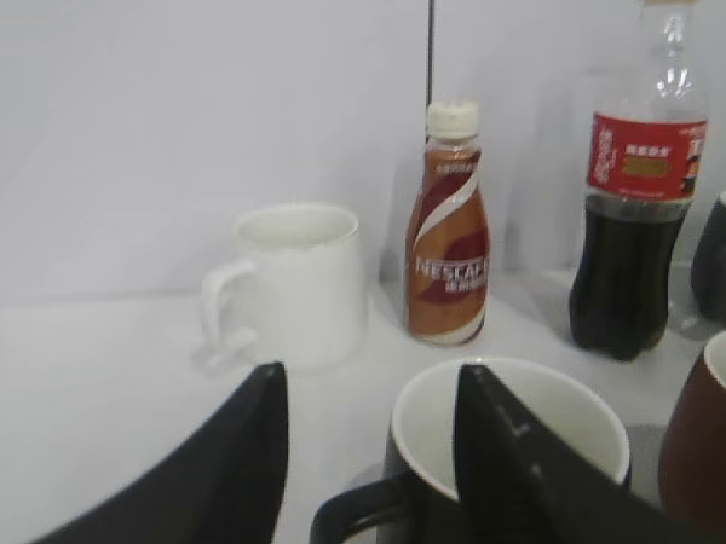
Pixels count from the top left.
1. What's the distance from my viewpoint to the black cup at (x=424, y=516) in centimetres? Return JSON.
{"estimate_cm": 19.6}
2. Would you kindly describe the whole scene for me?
Several mugs and two drink bottles stand on a white surface in front of a pale wall. One bottle has a brown Nescafé wrapper, and the other holds a dark drink behind a red label. Two dark gripper fingers reach in from the bottom, in front of a mug with a white interior and a dark handle.
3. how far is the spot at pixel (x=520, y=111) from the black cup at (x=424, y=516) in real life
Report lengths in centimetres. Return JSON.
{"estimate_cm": 35.0}
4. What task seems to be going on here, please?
Possibly picking up a mug
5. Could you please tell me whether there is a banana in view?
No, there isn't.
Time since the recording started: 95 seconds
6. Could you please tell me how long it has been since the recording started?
It has been 95 seconds since the recording started.
